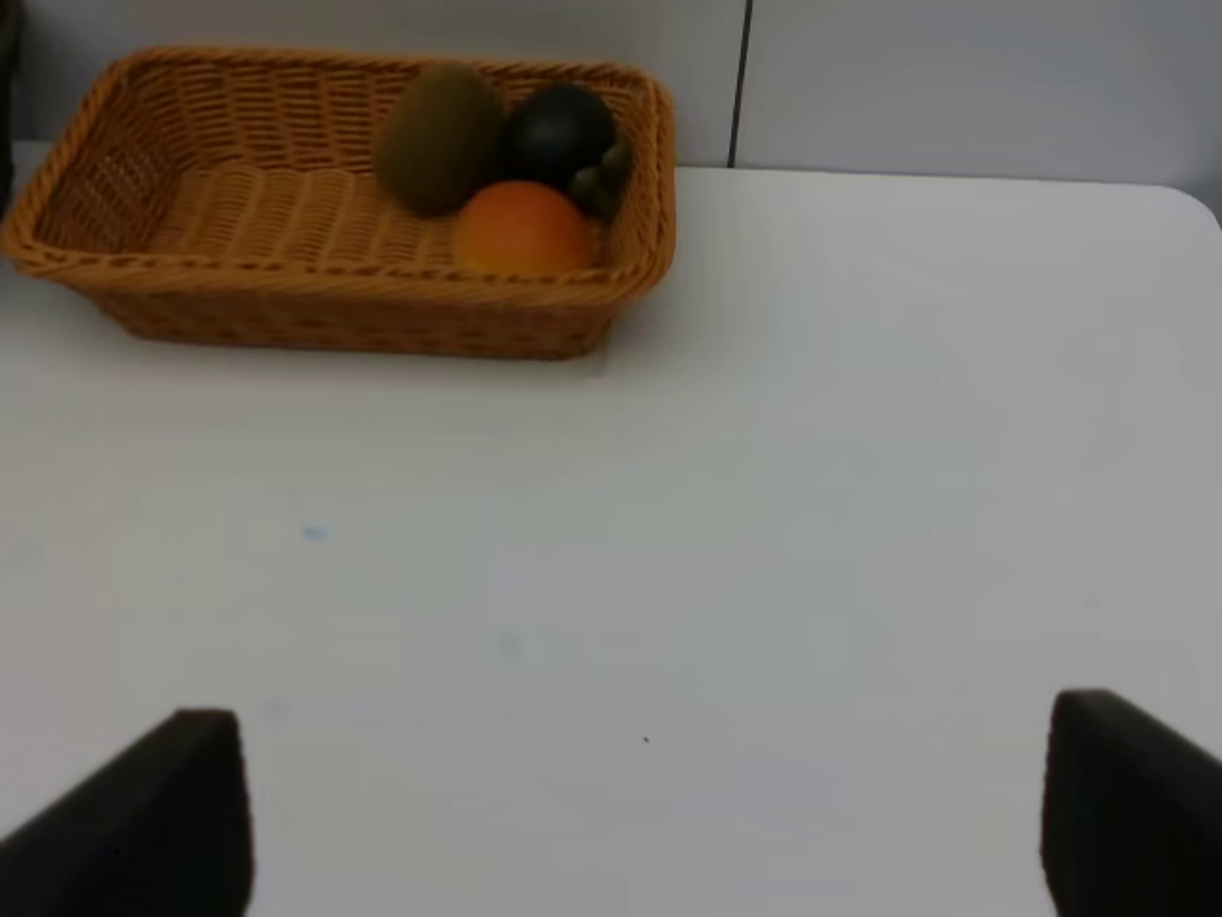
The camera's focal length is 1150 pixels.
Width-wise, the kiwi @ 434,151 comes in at 84 mm.
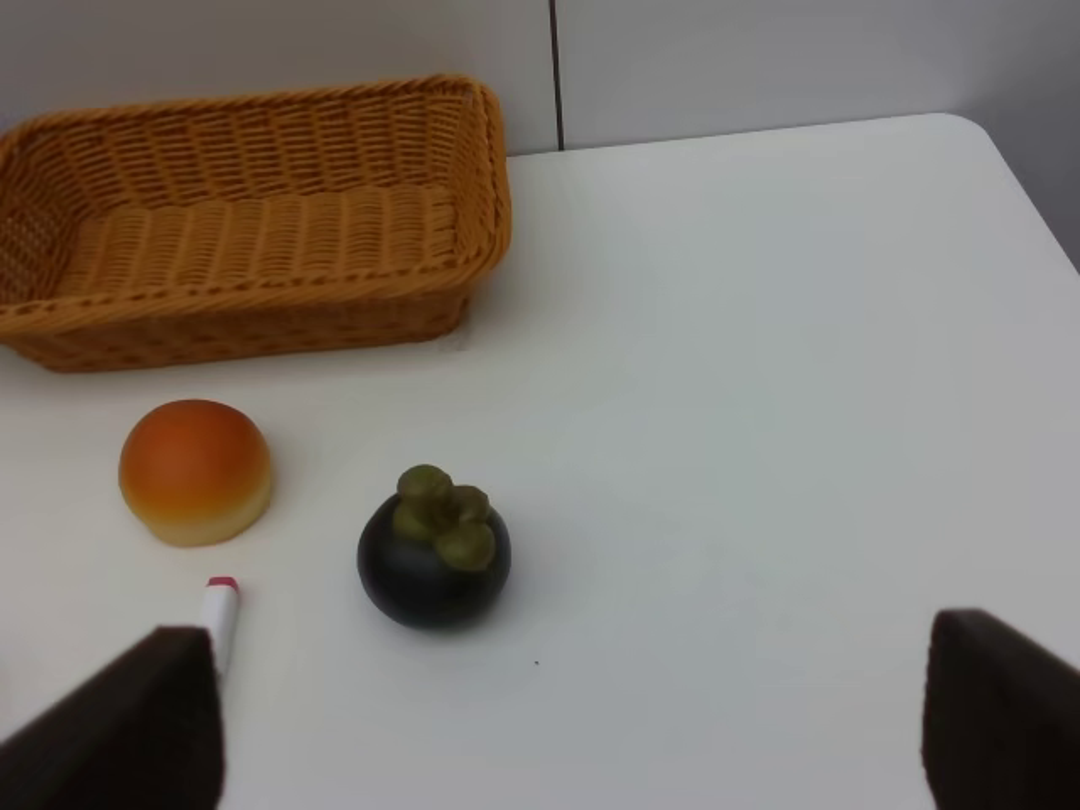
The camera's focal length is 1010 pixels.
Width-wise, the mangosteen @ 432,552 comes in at 62 mm.
